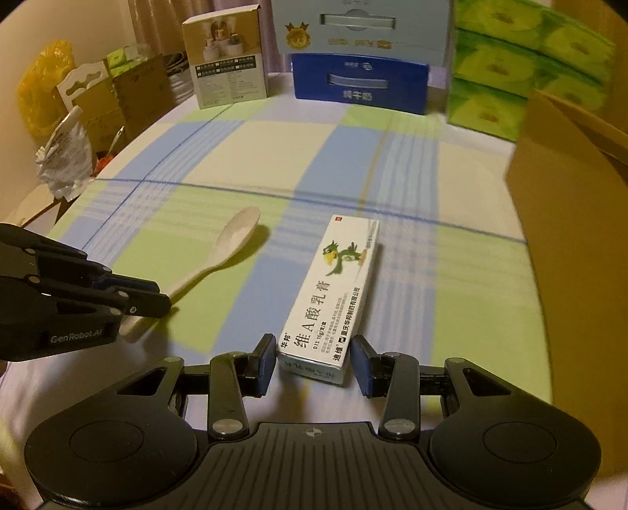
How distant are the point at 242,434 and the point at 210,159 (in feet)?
1.21

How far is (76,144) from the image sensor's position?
756mm

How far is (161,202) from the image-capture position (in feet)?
1.00

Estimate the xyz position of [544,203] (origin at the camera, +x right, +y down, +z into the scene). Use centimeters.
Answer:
(20.9, -6.1, 19.9)

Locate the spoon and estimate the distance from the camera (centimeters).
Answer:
[225, 251], 24.4 centimeters

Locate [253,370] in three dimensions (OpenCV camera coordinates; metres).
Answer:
(-0.021, 0.035, 0.099)

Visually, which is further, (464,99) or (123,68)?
(123,68)

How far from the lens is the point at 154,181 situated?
33.5cm

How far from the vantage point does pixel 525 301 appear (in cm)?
20.1

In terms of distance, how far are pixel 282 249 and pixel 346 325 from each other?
0.396 feet

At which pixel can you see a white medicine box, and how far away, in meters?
[334, 290], 0.161 meters

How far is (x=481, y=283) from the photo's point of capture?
0.708 ft

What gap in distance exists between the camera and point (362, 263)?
172 millimetres

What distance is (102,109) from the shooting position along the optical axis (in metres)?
0.79

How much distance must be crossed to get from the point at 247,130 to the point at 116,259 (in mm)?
265

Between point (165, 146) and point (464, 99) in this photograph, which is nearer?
point (464, 99)

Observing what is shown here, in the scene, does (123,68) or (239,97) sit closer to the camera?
(239,97)

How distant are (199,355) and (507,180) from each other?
37.3 centimetres

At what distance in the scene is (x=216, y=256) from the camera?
0.802 ft
